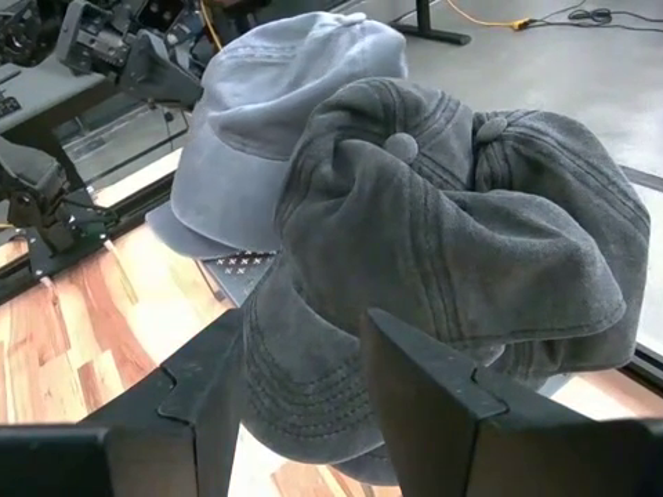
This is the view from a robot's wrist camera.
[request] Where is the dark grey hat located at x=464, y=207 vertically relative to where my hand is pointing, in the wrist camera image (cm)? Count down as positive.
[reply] -0.8
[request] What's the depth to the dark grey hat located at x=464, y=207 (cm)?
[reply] 18.0
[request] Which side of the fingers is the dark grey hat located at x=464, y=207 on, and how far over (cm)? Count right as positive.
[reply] +6.9
